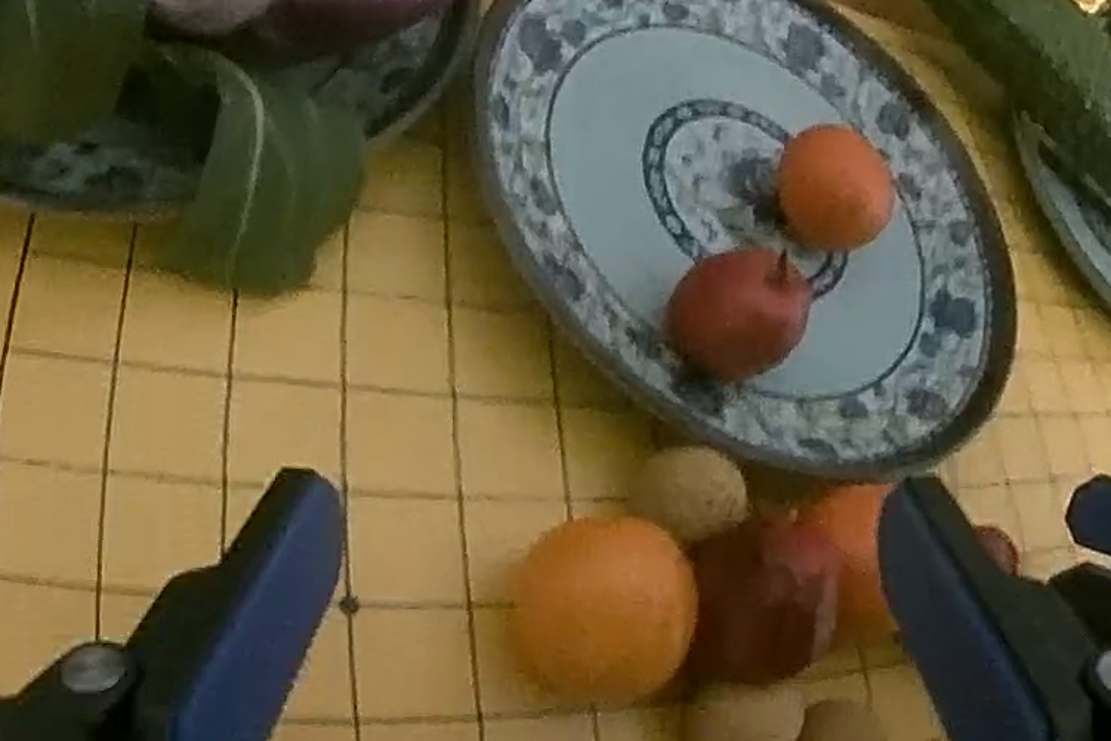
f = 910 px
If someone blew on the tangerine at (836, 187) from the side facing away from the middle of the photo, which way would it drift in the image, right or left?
left
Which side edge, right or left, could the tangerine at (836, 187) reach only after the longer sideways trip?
left
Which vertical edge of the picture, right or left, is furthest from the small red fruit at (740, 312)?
left
